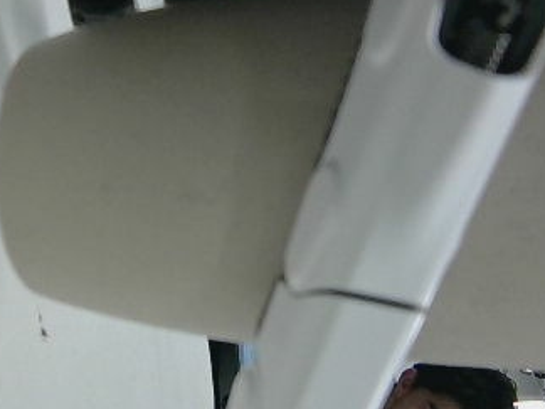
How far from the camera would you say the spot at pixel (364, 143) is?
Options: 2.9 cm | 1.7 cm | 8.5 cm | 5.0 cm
8.5 cm
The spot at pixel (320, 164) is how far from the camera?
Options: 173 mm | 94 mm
94 mm
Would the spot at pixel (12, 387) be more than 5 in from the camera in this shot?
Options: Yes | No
Yes
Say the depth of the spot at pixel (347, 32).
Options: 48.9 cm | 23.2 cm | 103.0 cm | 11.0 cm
11.0 cm
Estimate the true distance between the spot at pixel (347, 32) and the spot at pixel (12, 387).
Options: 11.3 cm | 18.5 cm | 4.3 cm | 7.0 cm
18.5 cm
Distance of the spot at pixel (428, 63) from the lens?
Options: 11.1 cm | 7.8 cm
7.8 cm
